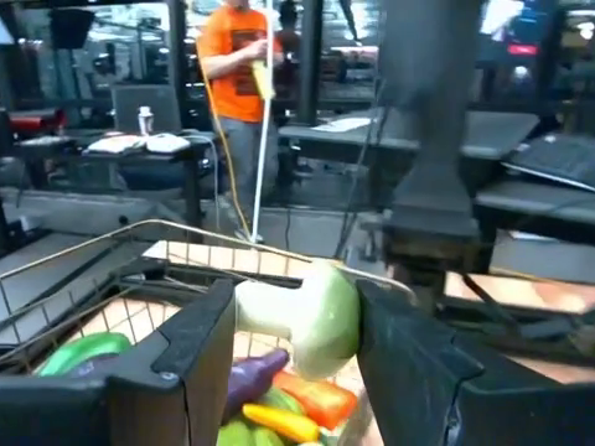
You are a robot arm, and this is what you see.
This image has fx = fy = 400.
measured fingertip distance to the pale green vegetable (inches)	0.5
